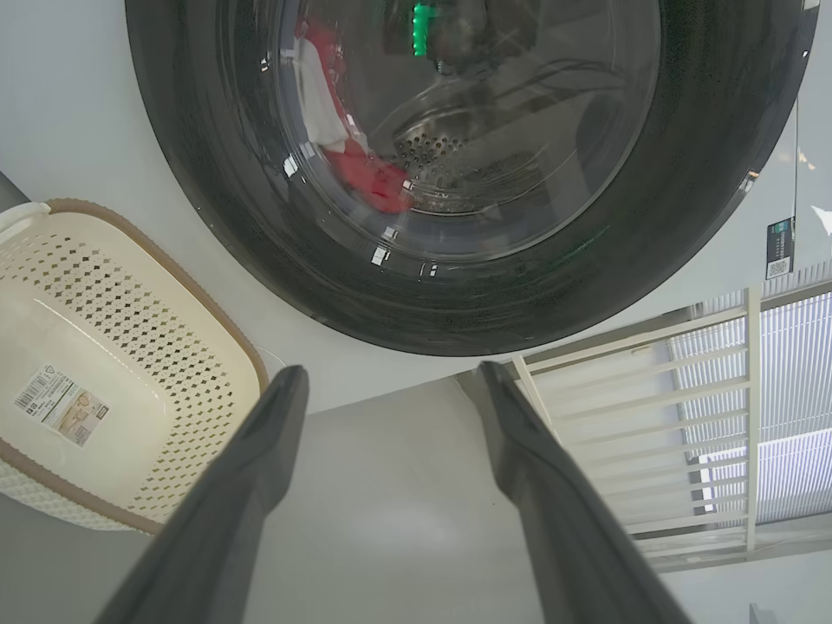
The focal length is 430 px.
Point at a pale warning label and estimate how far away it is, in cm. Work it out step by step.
Location: (55, 401)
Edge pixels: (28, 381), (95, 429)
Size in the image = sqrt((95 - 28)^2 + (429 - 381)^2) = 82 px
Actual size: about 7.7 cm
Depth = focal length * actual size / size in the image = 430 * 7.7 / 82 = 40.4 cm
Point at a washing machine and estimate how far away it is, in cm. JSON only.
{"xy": [449, 180], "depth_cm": 41.9}
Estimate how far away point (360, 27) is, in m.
0.36
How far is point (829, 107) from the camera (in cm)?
31.1
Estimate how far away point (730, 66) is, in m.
0.27
